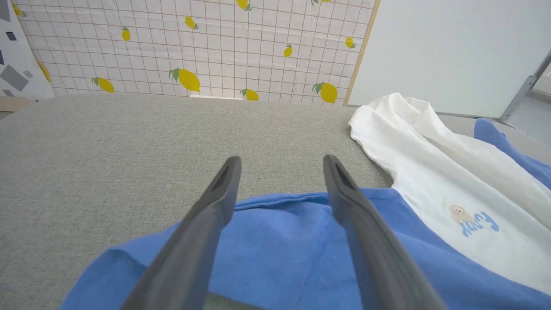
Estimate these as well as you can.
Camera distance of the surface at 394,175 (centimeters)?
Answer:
Its depth is about 24.2 centimeters.
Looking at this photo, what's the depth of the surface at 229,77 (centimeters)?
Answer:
Maybe 84.8 centimeters.
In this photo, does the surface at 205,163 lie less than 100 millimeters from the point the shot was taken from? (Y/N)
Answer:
N
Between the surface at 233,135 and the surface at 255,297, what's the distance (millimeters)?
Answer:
Close to 198 millimeters.
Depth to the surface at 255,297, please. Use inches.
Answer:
I'd estimate 4.8 inches.
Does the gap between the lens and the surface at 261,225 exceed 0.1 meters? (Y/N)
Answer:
Y
